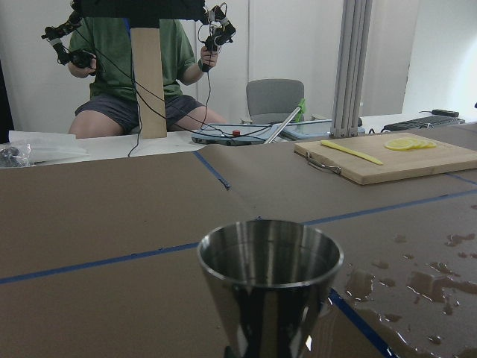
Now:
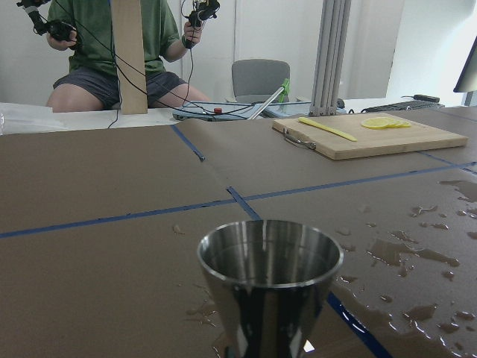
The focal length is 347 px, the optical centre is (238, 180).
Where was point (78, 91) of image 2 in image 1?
[99, 117]
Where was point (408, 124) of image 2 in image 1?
[433, 145]
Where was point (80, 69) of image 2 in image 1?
[101, 96]
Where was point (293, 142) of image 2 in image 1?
[317, 167]
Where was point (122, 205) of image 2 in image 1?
[153, 239]
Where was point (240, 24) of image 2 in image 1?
[253, 45]
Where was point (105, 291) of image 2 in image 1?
[145, 334]
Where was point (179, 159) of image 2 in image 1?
[205, 187]
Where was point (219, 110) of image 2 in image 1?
[237, 133]
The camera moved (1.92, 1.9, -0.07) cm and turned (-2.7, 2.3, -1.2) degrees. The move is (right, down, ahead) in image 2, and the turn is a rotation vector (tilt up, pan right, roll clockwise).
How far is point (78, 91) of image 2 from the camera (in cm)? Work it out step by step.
Match in image 1: (99, 117)
Lens distortion: small
Corrected for the turn = (99, 117) rotated by (2.7, -2.3, 1.2) degrees = (83, 96)
Disparity in x = 83 − 78 = 5 px, too small to triangulate
Estimated depth ≈ 139.7 cm
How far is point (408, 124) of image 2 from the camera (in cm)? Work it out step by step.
Match in image 1: (433, 145)
Lens distortion: small
Corrected for the turn = (433, 145) rotated by (2.7, -2.3, 1.2) degrees = (417, 133)
Disparity in x = 417 − 408 = 9 px, too small to triangulate
Estimated depth ≈ 76.9 cm
